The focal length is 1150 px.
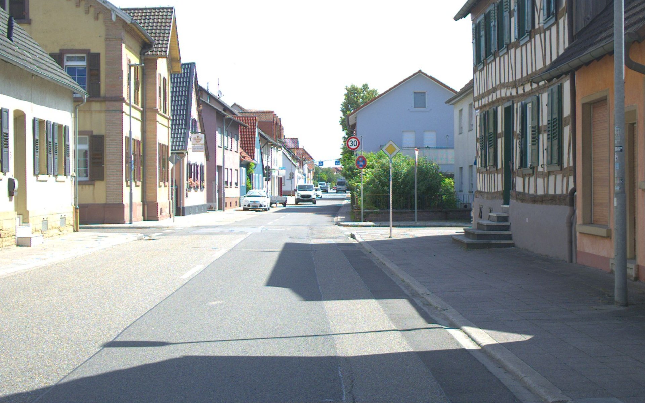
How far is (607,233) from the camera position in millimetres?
18023

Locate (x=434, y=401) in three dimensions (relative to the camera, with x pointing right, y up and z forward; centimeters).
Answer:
(81, -144, 815)

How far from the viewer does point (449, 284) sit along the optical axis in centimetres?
1753

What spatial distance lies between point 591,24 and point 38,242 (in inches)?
603

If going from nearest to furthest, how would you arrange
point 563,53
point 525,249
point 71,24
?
1. point 563,53
2. point 525,249
3. point 71,24

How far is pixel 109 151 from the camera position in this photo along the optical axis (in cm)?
4632

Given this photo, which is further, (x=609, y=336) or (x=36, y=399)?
(x=609, y=336)

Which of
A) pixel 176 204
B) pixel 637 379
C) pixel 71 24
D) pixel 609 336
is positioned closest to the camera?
pixel 637 379

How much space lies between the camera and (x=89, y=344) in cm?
1079

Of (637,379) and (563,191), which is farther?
(563,191)

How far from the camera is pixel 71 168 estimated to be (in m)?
34.8

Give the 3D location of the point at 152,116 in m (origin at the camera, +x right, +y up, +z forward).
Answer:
(-7.67, 3.69, 52.64)

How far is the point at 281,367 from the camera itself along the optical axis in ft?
31.5

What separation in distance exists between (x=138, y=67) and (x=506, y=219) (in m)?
24.9

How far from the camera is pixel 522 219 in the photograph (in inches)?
1032

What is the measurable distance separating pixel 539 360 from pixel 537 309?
3.94m

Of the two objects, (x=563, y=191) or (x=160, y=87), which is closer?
(x=563, y=191)

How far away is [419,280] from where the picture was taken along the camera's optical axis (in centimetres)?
1838

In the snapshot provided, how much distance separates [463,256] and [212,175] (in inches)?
1856

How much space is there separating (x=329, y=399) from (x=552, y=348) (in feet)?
10.2

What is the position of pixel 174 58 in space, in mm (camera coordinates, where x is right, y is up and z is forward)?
(-6613, 6291, 52308)

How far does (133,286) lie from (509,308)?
6225mm

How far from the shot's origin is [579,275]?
58.5ft
